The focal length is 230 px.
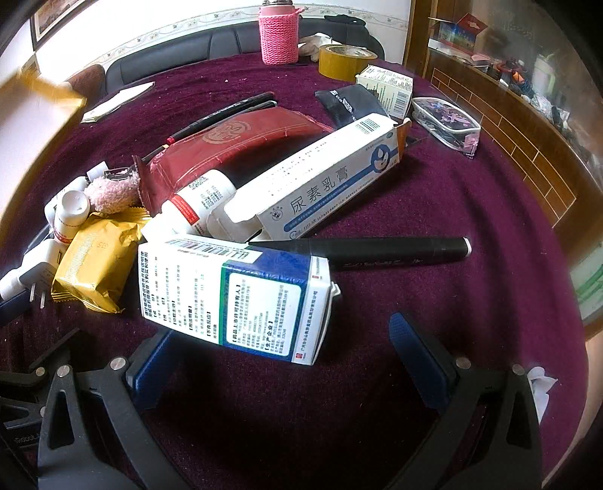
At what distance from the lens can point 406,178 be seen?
0.170 metres

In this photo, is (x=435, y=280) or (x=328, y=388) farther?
(x=435, y=280)

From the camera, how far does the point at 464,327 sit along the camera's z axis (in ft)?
0.346

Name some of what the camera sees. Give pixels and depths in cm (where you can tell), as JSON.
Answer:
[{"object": "pink knitted bottle sleeve", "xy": [279, 36]}, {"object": "red packet", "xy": [241, 143], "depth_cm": 15.8}, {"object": "long white ointment box", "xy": [320, 181], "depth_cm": 13.2}, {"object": "black marker", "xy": [377, 250], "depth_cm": 12.6}]

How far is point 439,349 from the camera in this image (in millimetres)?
71

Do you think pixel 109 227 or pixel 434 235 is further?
pixel 434 235

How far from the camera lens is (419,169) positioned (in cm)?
17.7

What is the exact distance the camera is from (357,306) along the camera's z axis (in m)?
0.117

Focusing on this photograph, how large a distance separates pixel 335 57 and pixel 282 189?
0.339m

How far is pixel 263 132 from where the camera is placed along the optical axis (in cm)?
16.7

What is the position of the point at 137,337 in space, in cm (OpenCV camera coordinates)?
(-8.5, 4.9, 10.3)

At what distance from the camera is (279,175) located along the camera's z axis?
129mm

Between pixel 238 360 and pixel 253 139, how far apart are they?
150 millimetres

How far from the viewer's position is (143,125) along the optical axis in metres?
0.247

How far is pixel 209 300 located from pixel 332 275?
0.072m

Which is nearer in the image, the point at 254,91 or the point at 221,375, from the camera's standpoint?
the point at 221,375

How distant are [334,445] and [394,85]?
337mm

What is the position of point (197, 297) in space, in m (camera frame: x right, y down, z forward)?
(-0.033, 0.017, 0.078)
